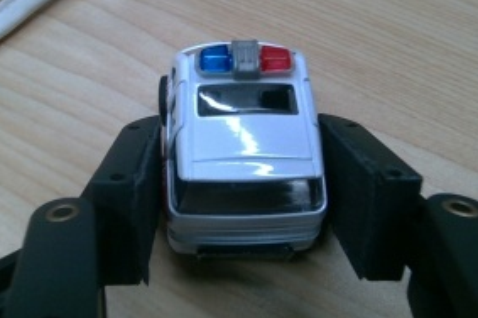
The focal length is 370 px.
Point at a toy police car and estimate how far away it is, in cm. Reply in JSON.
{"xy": [245, 185], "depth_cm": 7.5}
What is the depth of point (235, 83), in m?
0.086
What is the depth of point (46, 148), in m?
0.116
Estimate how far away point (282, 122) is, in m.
0.080
